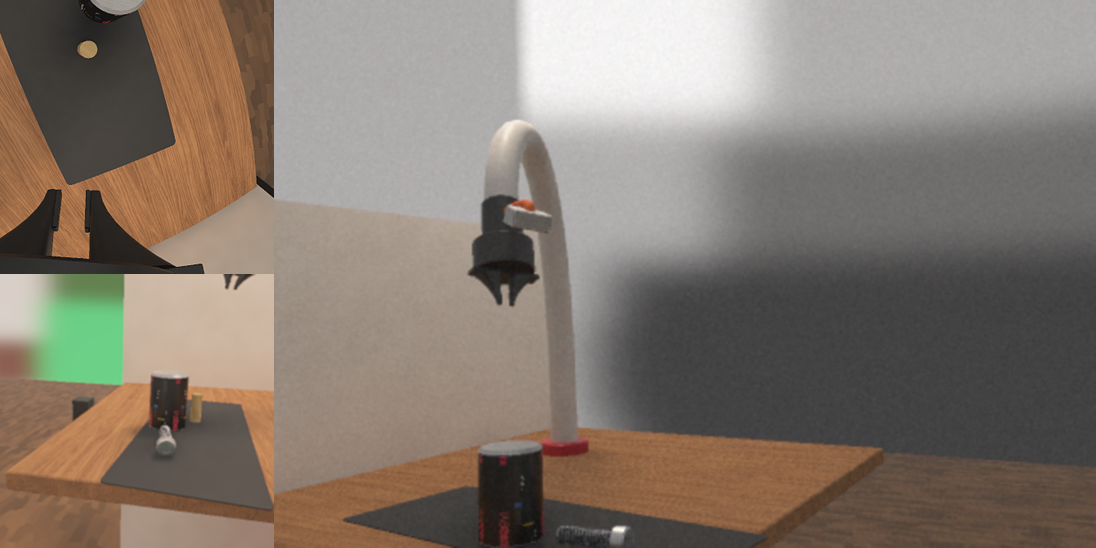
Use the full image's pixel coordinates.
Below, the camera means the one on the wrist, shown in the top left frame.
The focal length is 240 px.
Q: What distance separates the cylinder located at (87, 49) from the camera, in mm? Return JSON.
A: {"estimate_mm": 287}
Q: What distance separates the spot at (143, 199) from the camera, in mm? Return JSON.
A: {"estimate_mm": 473}
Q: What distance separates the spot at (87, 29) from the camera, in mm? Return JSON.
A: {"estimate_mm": 332}
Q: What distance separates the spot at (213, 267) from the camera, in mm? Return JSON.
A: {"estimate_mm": 438}
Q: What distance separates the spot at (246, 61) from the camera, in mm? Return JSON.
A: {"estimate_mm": 1299}
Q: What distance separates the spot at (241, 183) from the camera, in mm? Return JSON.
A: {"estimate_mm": 540}
